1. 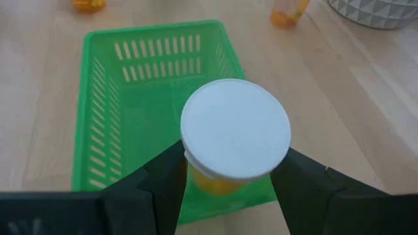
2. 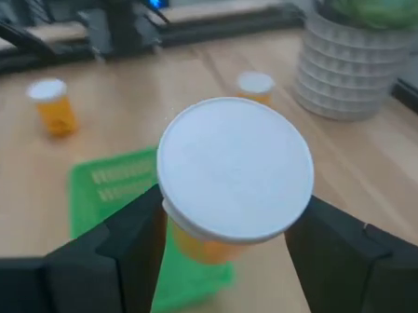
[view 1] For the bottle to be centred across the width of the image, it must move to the left.
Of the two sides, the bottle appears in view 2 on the left.
